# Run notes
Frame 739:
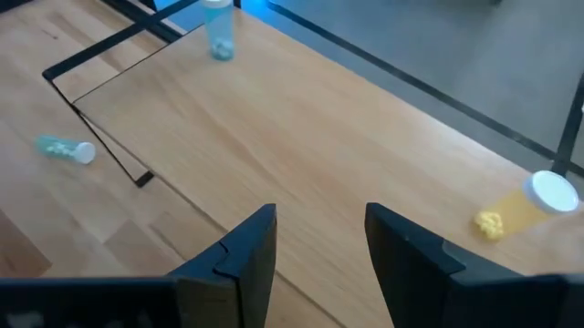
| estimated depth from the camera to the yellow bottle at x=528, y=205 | 17.6 cm |
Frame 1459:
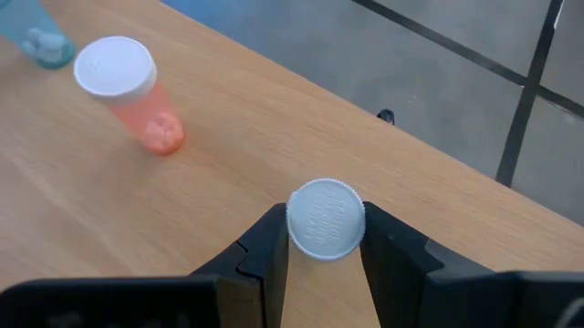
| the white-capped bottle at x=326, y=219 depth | 9.4 cm |
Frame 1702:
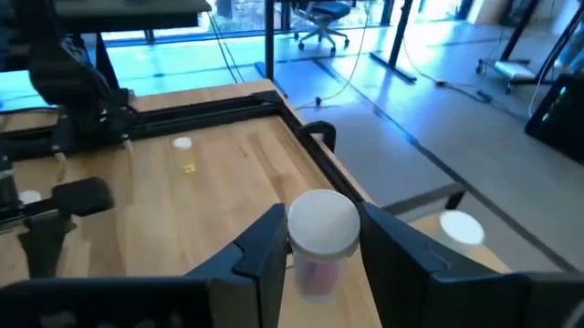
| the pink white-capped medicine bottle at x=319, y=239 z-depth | 9.6 cm |
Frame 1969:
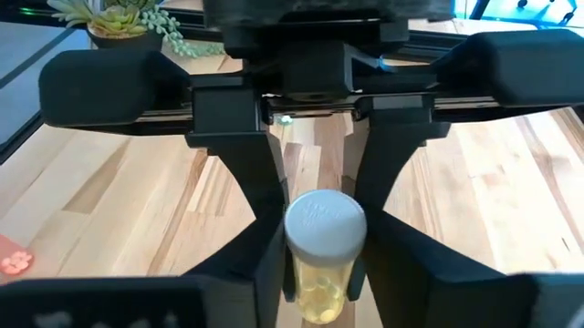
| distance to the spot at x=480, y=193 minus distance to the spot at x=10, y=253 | 7.7 cm |
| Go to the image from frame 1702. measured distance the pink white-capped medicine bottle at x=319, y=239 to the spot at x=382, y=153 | 199.5 cm |
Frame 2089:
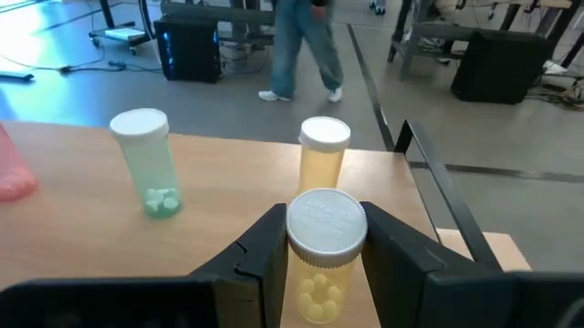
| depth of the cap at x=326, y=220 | 9.3 cm |
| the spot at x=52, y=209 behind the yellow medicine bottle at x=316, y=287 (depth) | 7.6 cm |
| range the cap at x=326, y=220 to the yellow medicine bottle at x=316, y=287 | 2.8 cm |
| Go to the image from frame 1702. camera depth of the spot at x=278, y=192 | 48.6 cm |
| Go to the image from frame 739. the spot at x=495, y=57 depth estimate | 198.7 cm |
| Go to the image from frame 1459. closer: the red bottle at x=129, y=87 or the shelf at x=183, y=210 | The red bottle |
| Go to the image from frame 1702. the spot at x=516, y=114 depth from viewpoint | 253.5 cm |
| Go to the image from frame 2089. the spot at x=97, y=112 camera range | 212.5 cm |
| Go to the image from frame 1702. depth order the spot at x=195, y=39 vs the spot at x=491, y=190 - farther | The spot at x=195, y=39 |
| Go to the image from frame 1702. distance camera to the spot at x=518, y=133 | 230.4 cm |
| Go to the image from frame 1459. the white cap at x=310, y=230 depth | 9.3 cm |
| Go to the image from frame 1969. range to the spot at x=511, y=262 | 28.0 cm |
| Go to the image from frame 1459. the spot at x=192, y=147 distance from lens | 16.1 cm |
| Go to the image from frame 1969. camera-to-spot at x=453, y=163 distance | 35.8 cm |
